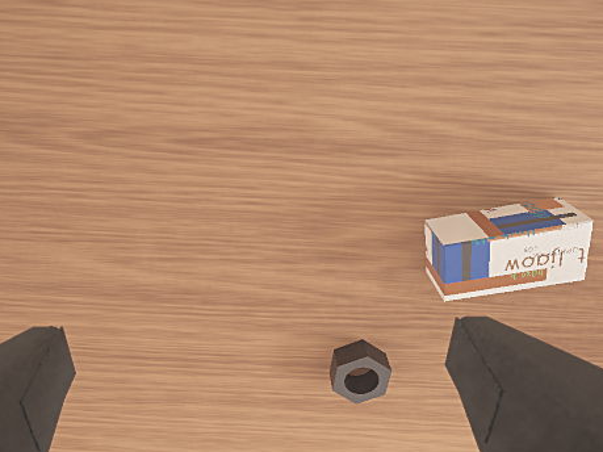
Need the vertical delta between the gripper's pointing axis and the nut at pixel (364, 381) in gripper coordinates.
Down 5.6 in
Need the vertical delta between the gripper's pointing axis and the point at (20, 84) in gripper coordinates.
Up 1.1 in
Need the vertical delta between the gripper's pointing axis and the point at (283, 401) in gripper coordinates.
Down 6.5 in
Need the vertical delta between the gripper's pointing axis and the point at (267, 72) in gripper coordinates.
Up 1.4 in
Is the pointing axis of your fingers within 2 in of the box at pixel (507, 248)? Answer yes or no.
No
